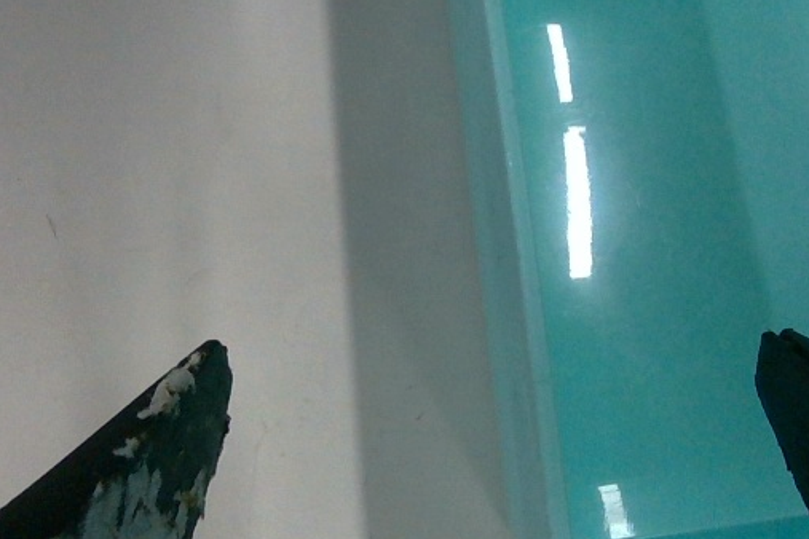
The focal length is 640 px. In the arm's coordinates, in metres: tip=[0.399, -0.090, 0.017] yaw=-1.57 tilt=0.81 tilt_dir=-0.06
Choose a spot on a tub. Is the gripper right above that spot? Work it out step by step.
Tub: at (686, 137)
Where the gripper would land: (456, 377)
Offset right in the picture ≈ 0.085 m
Offset up in the picture ≈ 0.082 m
Picture right, in the arm's axes = (cos(yaw), sin(yaw)) = (cos(-1.57), sin(-1.57)) = (0.001, -1.000)
Picture up, in the arm's axes = (-sin(yaw), cos(yaw)) = (1.000, 0.001)
Move = offset right × picture right + offset up × picture up = 0.085 × (0.001, -1.000) + 0.082 × (1.000, 0.001) = (0.082, -0.085) m
New position = tip + move = (0.399, -0.090) + (0.082, -0.085) = (0.481, -0.175) m
Distance to move = √(0.082² + (-0.085)²) = 0.118 m
Lined up (within 0.02 m)? 0.118 ≥ 0.02, so no
